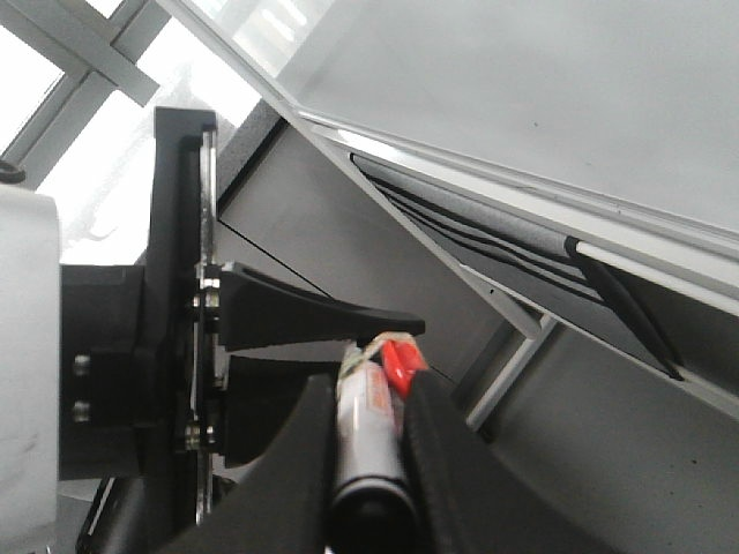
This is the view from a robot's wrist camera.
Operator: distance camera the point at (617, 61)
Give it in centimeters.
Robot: 22
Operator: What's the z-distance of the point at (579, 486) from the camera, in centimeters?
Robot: 107
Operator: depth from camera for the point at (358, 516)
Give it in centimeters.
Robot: 7
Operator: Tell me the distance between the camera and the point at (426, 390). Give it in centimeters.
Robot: 10
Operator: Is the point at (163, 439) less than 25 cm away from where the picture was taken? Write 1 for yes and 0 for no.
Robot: 1
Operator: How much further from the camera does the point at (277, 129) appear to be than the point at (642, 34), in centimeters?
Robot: 62
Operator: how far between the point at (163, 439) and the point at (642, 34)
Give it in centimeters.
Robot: 21
